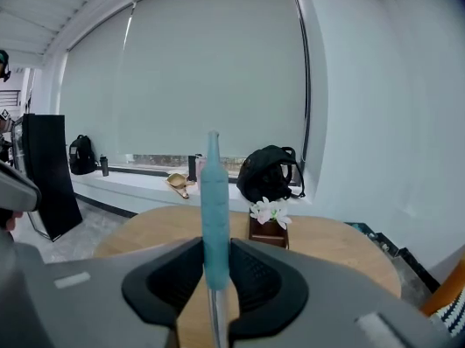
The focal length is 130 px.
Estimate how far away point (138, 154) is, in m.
1.149
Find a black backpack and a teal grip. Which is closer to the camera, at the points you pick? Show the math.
Black backpack: at (262, 177), depth: about 74.6 cm
Teal grip: at (215, 213), depth: about 9.5 cm
Comparison: 9.5 < 74.6
Answer: teal grip
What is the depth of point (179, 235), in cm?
41.9
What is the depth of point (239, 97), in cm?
88.0
